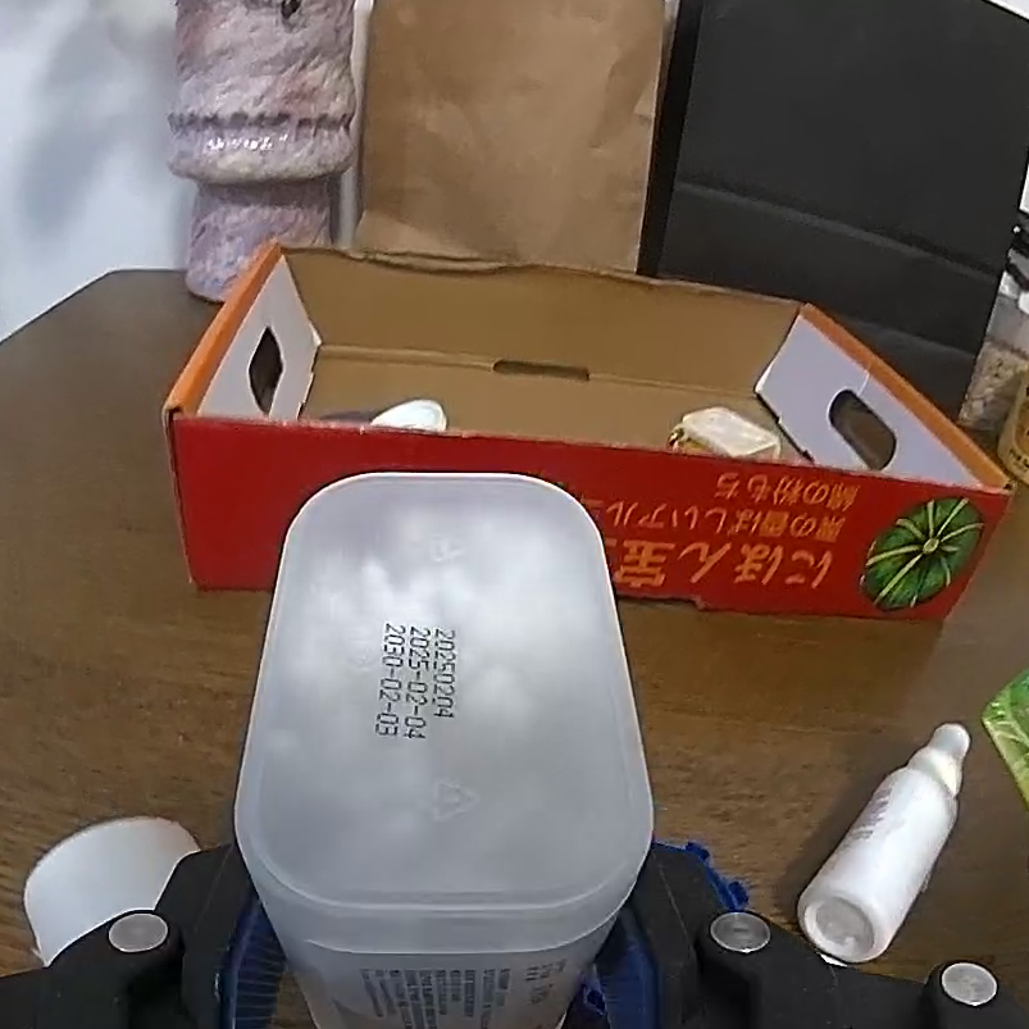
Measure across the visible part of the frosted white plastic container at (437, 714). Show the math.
True span ≈ 3.9 cm
Edge pixels: (240, 771), (648, 777)
Span in the image = √((648 − 240)² + (777 − 771)²) = 408 px
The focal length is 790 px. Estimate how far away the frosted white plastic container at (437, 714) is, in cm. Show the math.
Depth = focal length × true span ÷ span in the image = 790 × 3.9 ÷ 408 = 7.6 cm
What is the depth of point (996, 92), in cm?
34.5
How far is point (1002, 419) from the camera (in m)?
0.484
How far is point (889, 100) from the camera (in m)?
0.372
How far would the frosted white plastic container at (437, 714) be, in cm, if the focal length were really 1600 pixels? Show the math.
Depth = focal length × true span ÷ span in the image = 1600 × 3.9 ÷ 408 = 15.3 cm
